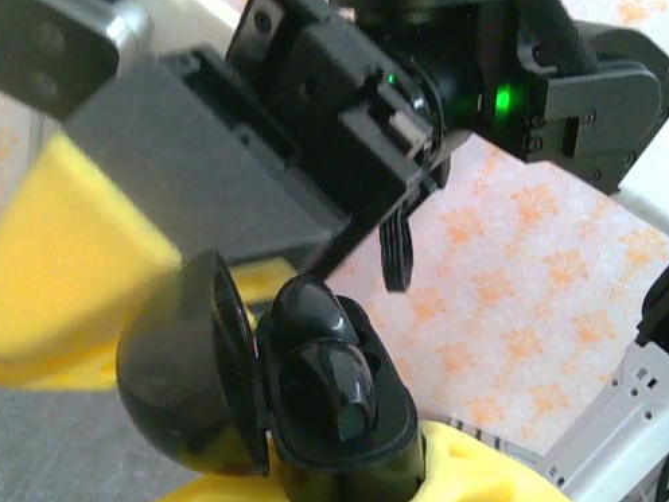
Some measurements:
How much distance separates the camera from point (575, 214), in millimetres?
Approx. 657 millimetres.
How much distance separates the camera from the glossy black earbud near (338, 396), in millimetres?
Approx. 66 millimetres.
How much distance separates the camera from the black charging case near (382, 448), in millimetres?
Approx. 65 millimetres.
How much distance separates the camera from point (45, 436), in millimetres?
Approx. 542 millimetres.
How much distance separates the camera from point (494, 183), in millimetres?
Approx. 672 millimetres.
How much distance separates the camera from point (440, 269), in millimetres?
Approx. 726 millimetres.
